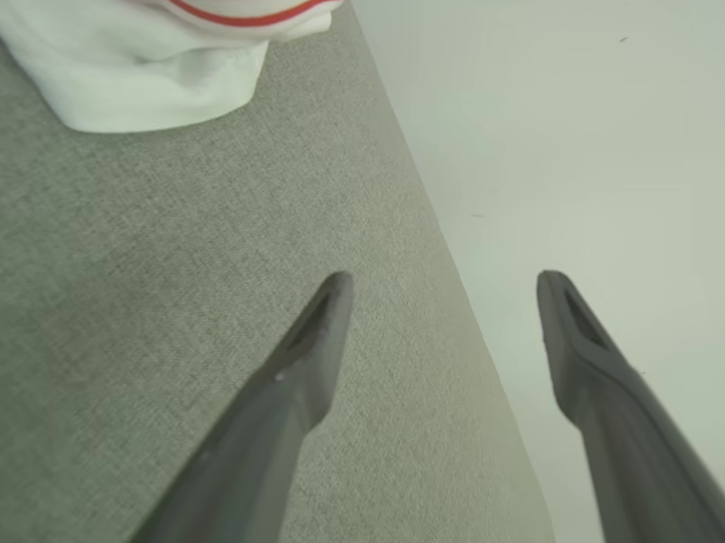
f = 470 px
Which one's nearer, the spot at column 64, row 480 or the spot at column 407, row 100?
the spot at column 64, row 480
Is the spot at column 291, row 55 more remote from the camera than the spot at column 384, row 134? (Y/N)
N
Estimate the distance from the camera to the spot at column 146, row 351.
136mm
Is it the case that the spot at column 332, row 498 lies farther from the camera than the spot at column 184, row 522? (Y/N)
Y
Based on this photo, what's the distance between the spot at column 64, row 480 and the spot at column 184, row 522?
75mm
